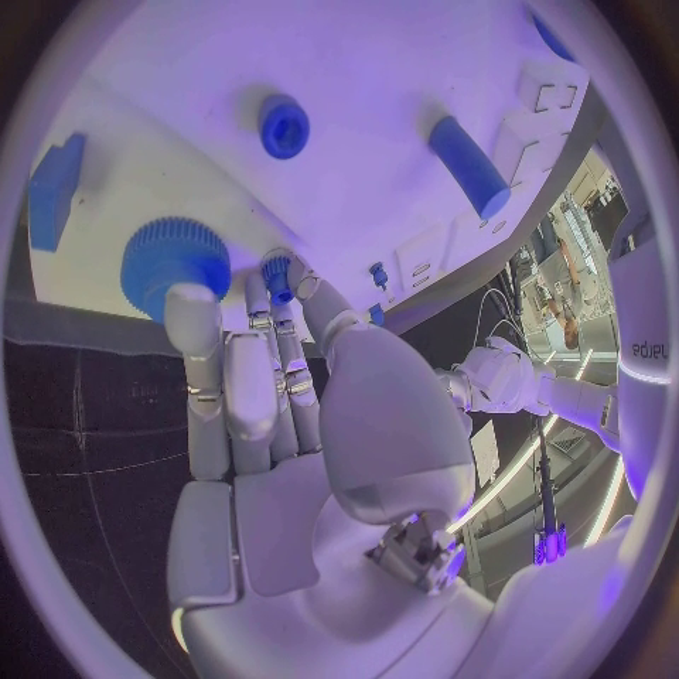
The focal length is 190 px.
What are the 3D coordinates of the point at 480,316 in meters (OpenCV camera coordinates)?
(0.591, -0.073, 0.626)

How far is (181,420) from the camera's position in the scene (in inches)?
21.02

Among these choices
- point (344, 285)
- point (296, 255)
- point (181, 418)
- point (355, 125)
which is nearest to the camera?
point (355, 125)

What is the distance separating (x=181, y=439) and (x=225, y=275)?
70.0cm

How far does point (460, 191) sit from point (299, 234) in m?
0.131

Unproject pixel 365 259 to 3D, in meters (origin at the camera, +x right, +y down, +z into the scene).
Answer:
(0.030, -0.057, 0.165)

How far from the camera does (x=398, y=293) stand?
275 millimetres

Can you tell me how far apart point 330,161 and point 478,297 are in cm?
81.1

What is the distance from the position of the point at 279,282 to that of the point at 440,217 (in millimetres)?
143

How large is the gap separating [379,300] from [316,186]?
0.202m

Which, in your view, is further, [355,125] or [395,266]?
[395,266]

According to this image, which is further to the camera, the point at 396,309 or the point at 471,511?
the point at 471,511

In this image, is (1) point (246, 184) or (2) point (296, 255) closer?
(1) point (246, 184)

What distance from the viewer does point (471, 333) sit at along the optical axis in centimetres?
63.5

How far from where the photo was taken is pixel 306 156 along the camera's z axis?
0.069 meters

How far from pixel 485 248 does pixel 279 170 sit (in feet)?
1.058

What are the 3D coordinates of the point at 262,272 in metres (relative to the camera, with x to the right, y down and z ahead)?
(-0.047, -0.036, 0.121)

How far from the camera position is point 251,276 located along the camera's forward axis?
121 mm

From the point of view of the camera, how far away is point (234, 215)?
0.264ft

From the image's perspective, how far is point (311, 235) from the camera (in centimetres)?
11.5

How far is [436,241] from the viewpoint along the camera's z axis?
168mm

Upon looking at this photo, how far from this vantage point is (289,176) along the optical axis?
7.5 cm

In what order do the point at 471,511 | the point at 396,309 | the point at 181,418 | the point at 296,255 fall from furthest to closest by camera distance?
the point at 471,511
the point at 181,418
the point at 396,309
the point at 296,255
